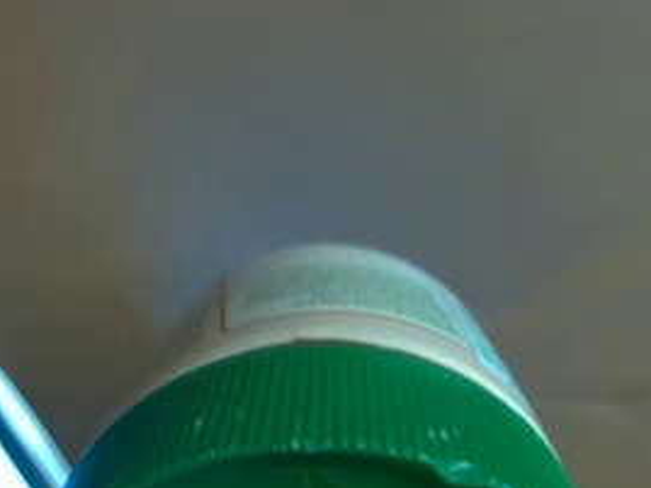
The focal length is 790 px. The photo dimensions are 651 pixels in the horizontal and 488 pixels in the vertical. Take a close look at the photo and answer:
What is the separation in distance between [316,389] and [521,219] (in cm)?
14.7

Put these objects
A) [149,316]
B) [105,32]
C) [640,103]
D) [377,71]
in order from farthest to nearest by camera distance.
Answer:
1. [149,316]
2. [105,32]
3. [377,71]
4. [640,103]

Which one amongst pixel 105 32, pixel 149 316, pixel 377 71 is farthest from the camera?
pixel 149 316

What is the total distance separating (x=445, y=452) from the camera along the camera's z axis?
6.7 centimetres

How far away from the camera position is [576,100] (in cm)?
19.7

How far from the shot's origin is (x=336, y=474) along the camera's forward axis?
6.4 centimetres

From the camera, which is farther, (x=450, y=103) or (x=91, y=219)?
(x=91, y=219)

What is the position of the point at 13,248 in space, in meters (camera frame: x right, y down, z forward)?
(-0.108, 0.002, 0.275)

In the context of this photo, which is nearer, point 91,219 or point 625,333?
point 625,333

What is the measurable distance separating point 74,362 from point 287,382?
22.1 cm

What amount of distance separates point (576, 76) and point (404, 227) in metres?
0.060

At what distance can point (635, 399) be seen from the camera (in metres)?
0.211

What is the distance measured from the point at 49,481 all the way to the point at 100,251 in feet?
0.253

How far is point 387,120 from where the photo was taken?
216 millimetres

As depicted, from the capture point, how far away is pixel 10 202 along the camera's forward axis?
271 millimetres

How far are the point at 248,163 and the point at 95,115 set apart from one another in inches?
2.11

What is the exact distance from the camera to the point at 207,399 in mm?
75

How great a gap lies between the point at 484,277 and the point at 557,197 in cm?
3.0

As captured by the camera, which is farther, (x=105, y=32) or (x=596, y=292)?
(x=105, y=32)

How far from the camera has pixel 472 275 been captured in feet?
0.716

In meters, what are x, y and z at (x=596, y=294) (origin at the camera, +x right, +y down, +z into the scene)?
(0.072, 0.014, 0.207)

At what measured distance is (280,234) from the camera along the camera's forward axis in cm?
23.7

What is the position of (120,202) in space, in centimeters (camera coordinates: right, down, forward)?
(-6.5, -1.3, 25.5)
